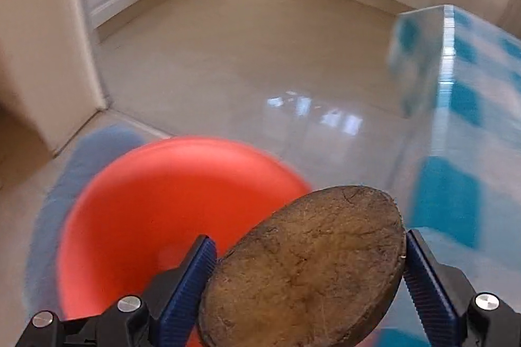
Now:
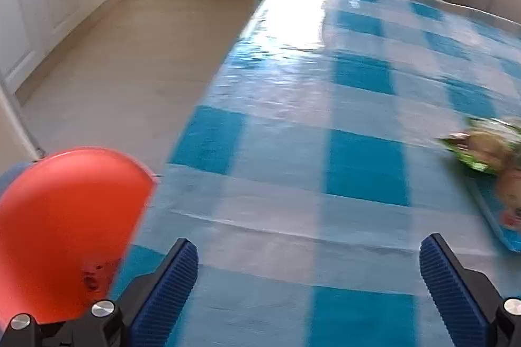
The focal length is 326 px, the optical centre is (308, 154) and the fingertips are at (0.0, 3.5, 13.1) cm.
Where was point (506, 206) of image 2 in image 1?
out of view
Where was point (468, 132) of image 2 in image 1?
out of view
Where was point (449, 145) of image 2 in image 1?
out of view
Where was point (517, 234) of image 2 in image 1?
out of view
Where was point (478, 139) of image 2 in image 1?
out of view
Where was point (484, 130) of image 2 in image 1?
out of view
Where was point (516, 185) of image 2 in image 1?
out of view
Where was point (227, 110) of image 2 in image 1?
[467, 172]
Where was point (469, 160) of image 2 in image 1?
out of view
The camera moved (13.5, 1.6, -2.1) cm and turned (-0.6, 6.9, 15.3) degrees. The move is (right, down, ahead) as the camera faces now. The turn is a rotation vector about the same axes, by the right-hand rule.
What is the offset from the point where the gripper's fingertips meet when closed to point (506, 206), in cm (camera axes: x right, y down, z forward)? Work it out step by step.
Same point in image 1: out of view, so can't triangulate
Depth by eye ≈ 19.5 cm
Right of the camera ≈ 13.9 cm
Down from the camera ≈ 3.6 cm
From the fingertips = (right, down, depth) - fingertips = (13.9, 3.6, 19.5) - (0.0, 3.5, 13.1) = (13.9, 0.1, 6.4) cm
Is that point where the fingertips would close? no
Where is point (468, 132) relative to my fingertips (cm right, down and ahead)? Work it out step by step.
Same point in image 1: out of view, so can't triangulate
Depth by eye ≈ 22.4 cm
Right of the camera ≈ 12.0 cm
Down from the camera ≈ -1.6 cm
From the fingertips = (right, down, depth) - fingertips = (12.0, -1.6, 22.4) - (0.0, 3.5, 13.1) = (12.0, -5.1, 9.3) cm
Is that point where the fingertips would close? no
